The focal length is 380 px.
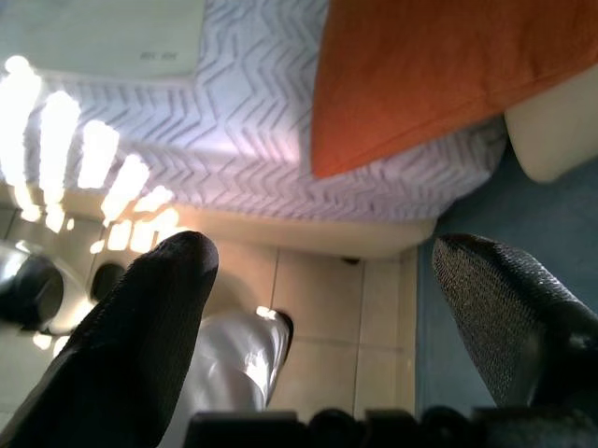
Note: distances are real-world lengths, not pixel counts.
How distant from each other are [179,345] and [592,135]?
0.33m

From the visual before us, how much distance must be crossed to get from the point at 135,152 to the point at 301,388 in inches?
22.47

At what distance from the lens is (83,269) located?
78.5 centimetres

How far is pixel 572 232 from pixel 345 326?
1.642 feet

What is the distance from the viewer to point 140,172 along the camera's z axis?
450 millimetres

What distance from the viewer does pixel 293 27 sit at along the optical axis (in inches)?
16.50

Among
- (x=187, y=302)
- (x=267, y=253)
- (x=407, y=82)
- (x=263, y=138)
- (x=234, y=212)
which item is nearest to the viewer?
(x=187, y=302)

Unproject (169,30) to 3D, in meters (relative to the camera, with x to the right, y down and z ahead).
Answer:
(-0.138, -0.210, 0.409)

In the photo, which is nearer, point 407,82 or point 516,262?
point 516,262

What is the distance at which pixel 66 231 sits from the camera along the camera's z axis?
31.55 inches

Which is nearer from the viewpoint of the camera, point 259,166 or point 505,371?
point 505,371

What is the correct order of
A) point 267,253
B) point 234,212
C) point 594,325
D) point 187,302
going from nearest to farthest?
point 594,325, point 187,302, point 234,212, point 267,253

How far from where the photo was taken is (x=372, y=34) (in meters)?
0.29

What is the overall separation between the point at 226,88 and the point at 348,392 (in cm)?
63.7

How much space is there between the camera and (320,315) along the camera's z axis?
2.644 ft

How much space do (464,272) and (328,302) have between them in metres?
0.74

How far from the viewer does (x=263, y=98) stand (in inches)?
15.74

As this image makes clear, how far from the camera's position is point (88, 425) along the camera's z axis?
0.06 meters

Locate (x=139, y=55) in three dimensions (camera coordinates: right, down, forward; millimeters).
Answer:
(-167, -179, 402)

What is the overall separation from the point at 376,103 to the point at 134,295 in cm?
25.9

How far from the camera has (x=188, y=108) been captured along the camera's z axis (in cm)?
39.8

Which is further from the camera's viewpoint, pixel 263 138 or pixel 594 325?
pixel 263 138

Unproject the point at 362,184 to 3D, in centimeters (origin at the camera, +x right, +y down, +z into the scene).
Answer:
(7.4, -4.5, 43.5)
